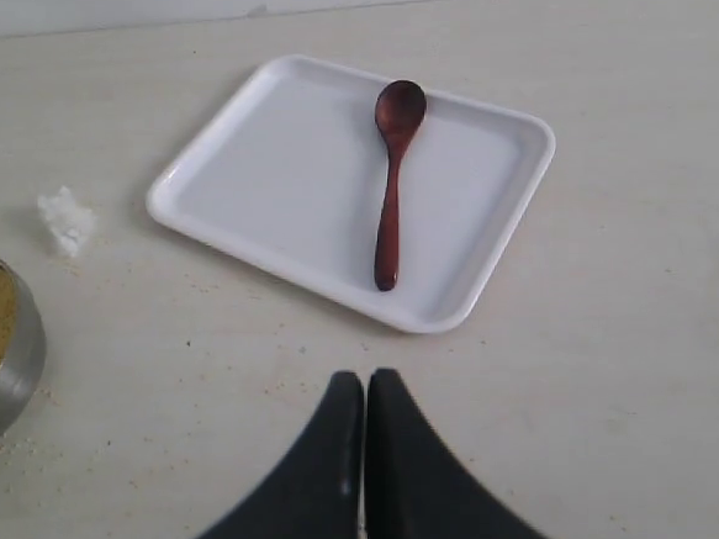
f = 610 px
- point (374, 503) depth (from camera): 9.2 centimeters
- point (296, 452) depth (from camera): 8.6 centimeters
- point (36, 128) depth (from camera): 54.2 centimeters
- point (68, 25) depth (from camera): 61.3 centimeters
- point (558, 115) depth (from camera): 45.3 centimeters
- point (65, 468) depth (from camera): 36.4 centimeters
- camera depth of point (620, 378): 34.0 centimeters
